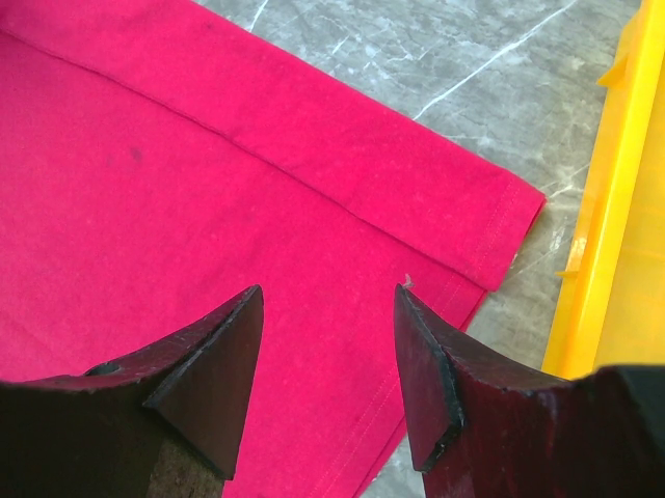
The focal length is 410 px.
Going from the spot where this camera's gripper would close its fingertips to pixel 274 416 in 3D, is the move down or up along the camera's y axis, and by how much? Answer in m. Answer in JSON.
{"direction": "down", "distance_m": 0.092}

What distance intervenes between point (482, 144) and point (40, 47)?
331mm

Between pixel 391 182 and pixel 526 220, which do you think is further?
pixel 391 182

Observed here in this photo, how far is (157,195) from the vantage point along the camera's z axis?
28.4cm

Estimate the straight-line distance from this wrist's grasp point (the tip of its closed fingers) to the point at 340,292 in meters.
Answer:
0.12

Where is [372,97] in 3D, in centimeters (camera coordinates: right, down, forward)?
(2.2, -10.2, 27.9)

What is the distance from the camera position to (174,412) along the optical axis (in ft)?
0.24

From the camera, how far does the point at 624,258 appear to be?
0.825 ft

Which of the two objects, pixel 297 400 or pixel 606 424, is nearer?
pixel 606 424

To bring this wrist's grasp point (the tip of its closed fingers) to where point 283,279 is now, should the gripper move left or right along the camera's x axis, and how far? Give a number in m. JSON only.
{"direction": "left", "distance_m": 0.033}

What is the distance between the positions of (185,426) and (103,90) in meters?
0.30

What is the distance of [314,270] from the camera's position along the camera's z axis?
0.885ft

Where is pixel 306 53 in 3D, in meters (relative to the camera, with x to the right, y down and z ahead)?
(-0.024, -0.136, 0.286)

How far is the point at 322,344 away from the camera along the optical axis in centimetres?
26.5

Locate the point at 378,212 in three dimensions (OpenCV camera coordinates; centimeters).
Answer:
(2.5, -2.3, 26.7)

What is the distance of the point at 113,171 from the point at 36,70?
103 mm

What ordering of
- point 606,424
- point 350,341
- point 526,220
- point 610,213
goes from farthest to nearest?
point 350,341, point 526,220, point 610,213, point 606,424

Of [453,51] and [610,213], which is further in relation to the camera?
[453,51]

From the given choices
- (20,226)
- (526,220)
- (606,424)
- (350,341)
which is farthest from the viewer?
(20,226)

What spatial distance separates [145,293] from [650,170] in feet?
1.11

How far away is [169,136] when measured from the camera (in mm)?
287

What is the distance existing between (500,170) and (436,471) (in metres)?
0.21

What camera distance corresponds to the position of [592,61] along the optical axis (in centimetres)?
26.7

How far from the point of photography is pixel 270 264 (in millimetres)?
273

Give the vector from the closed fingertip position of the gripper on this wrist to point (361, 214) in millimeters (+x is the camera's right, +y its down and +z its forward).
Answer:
(19, -40, 119)

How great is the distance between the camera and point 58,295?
0.28 metres

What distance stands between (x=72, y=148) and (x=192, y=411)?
0.29 metres
